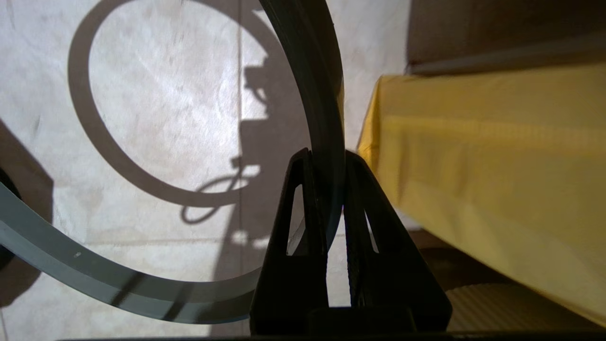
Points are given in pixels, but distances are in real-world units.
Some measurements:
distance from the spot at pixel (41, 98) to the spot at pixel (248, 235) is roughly 0.28m
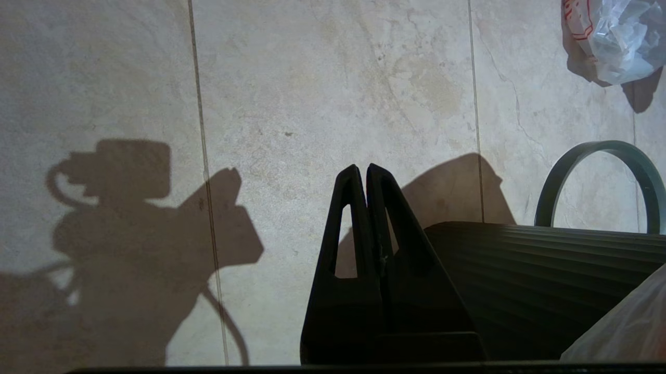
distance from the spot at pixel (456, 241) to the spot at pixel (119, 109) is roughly 0.30m
